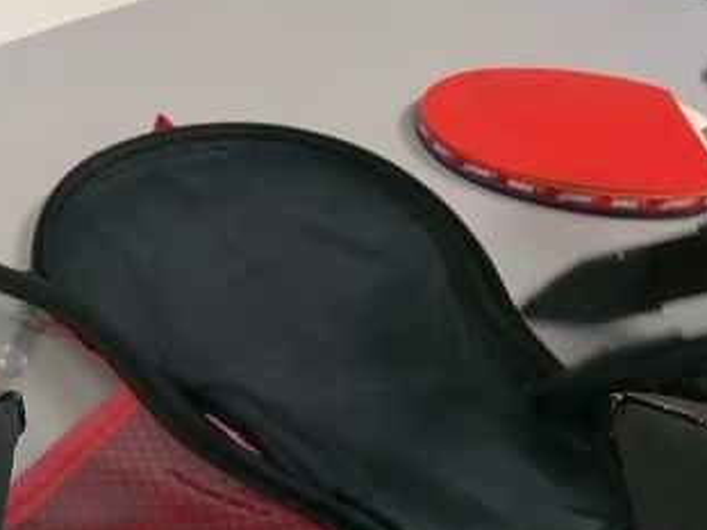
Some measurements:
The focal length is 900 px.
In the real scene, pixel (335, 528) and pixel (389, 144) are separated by 28.0 cm, point to point.
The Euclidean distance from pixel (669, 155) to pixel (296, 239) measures 21.2 cm.
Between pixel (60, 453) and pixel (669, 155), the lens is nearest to pixel (60, 453).
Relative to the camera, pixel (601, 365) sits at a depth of 29.9 cm.
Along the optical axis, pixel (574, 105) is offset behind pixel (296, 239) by 14.3 cm.
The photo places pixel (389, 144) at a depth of 48.6 cm.
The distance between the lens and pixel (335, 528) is 24.1 cm.
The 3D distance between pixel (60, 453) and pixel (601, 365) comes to 17.2 cm.
